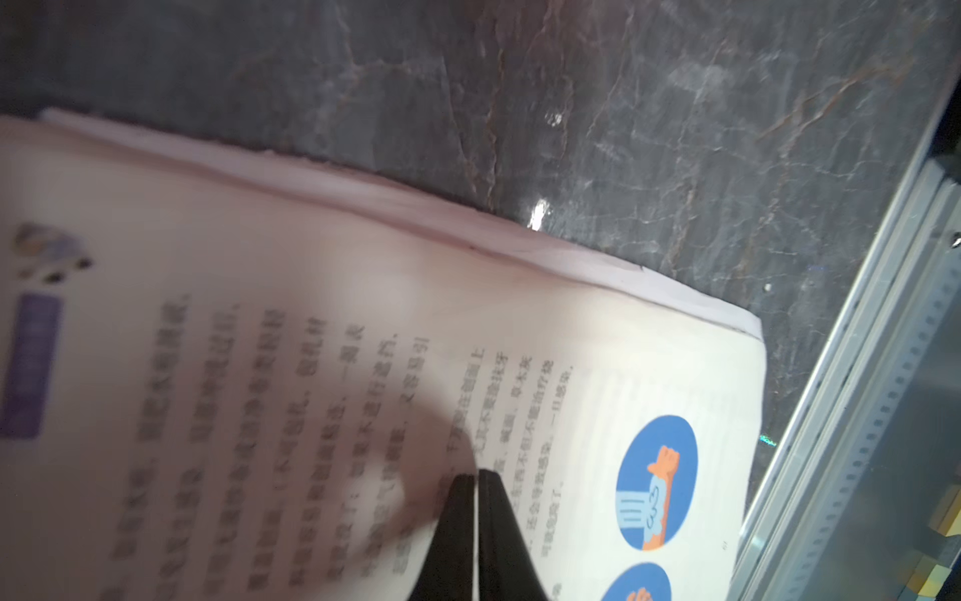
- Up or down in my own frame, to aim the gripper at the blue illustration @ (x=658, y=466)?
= Down
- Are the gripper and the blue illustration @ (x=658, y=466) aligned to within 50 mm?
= Nope
